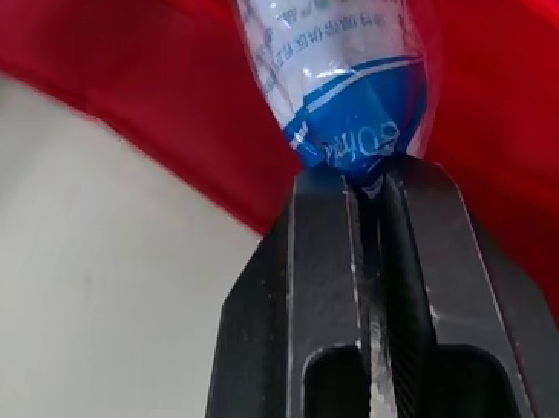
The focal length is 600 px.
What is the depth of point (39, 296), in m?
0.151
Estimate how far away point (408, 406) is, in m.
0.064
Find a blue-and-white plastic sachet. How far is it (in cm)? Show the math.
Location: (334, 49)
Edge pixels: (257, 82), (415, 32)
Size in pixels = √((415 - 257)² + (82 - 32)²) = 166 px
Physical size ≈ 2.6 cm
Depth = focal length × physical size / size in pixels = 600 × 2.6 / 166 = 9.4 cm
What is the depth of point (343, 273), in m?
0.065
